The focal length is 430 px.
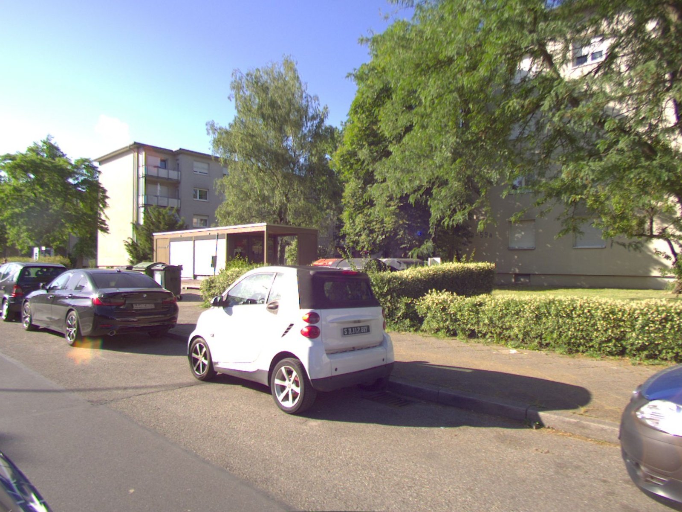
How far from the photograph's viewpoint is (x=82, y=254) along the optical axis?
191ft

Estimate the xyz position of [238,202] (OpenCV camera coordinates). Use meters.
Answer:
(-7.30, -3.73, 30.11)

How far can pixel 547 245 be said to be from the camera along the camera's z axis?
2068 cm

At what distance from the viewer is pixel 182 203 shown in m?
41.6

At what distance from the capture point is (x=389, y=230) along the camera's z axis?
19.5 meters

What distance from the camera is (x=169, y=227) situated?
28.9m

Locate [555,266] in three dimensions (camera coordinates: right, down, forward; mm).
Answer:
(10256, 461, 20439)

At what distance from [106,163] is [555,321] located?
4736cm

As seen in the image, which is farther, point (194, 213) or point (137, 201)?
point (194, 213)

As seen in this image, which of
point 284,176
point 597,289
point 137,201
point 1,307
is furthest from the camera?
point 137,201

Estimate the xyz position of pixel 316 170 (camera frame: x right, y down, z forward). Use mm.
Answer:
(-1632, -5486, 28040)

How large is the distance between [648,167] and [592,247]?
13286mm

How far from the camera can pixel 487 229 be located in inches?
889

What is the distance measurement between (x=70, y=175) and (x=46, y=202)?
326 centimetres

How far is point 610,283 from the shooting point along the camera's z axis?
62.6 feet

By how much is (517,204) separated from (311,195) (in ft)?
48.1

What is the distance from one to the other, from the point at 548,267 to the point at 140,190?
34.5 metres

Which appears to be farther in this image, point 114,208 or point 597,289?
point 114,208

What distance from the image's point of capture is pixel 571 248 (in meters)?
20.0

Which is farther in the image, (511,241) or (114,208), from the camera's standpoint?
(114,208)

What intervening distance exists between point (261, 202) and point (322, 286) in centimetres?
2629

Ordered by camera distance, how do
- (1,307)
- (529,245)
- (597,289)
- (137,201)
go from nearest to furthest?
(1,307) → (597,289) → (529,245) → (137,201)

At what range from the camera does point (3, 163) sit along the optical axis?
33.6m
